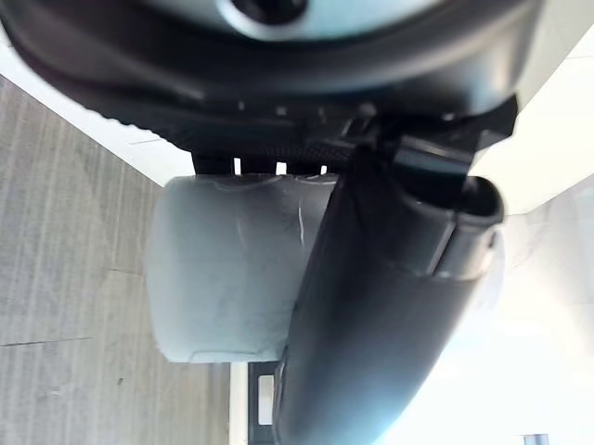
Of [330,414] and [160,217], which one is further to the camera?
[160,217]

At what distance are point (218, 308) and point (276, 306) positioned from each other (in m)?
0.02

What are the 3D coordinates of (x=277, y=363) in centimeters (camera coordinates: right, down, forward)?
(-1.1, 4.2, 9.1)

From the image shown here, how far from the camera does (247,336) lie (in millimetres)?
92

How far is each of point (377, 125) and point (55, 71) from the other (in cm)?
5.7

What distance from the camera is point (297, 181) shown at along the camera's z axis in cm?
9.8

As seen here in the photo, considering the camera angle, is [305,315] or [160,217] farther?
[160,217]

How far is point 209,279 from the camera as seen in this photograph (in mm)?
93

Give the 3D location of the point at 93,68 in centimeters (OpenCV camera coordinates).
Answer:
(-3.6, -2.7, 4.6)

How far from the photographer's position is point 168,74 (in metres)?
0.05

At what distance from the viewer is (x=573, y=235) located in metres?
0.88

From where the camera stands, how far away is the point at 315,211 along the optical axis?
0.308ft

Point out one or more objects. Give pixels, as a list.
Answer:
- cup (227,278)

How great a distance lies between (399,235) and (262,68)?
3.5 centimetres

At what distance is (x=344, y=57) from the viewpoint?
0.04 m

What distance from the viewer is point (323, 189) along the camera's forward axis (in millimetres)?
96

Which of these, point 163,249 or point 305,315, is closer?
point 305,315
